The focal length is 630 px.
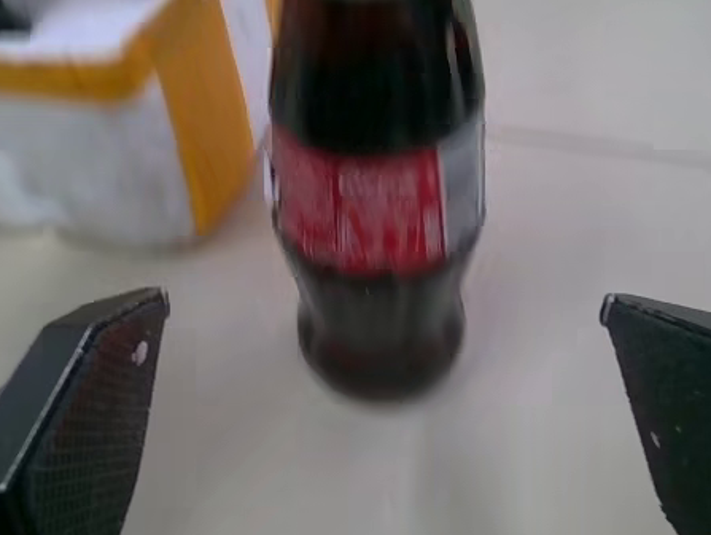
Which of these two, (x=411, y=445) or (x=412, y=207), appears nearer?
(x=412, y=207)

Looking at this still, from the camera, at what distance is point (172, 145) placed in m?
0.221

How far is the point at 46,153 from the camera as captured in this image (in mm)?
212

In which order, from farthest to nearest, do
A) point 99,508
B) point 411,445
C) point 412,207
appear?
point 411,445, point 412,207, point 99,508

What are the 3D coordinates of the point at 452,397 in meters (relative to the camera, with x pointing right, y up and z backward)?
(0.032, -0.044, -0.216)

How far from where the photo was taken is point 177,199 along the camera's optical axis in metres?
0.239

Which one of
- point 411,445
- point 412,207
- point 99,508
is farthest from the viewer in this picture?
point 411,445

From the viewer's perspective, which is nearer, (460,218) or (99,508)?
(99,508)

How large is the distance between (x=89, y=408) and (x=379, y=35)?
3.74 inches

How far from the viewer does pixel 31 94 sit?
7.39 inches

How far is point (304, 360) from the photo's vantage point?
226 millimetres

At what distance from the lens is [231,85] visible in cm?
25.1

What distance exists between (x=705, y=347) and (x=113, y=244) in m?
0.230

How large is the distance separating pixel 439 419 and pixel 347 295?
2.53 inches

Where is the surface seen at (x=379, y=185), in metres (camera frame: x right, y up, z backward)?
(0.005, 0.019, -0.146)

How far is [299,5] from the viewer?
0.132m

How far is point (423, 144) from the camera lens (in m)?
0.143

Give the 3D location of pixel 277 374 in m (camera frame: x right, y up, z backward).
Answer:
(-0.028, -0.038, -0.222)

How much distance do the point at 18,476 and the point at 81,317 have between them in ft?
0.086

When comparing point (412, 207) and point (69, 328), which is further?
point (412, 207)

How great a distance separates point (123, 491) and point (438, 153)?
101mm

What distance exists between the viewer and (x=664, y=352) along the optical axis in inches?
3.51
